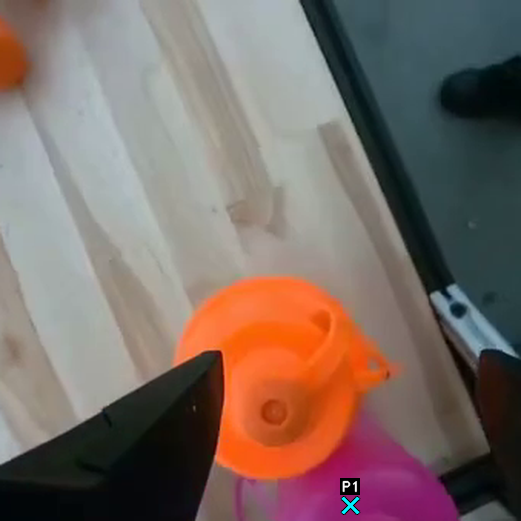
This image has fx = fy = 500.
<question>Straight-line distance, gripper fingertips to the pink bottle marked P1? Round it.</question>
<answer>9 cm</answer>
